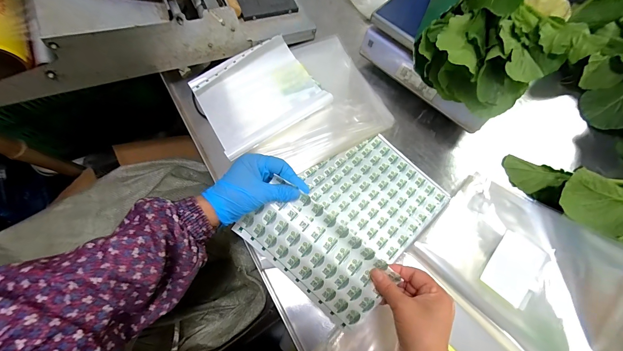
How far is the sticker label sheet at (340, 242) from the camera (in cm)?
42.5
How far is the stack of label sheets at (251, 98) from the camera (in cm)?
52.9
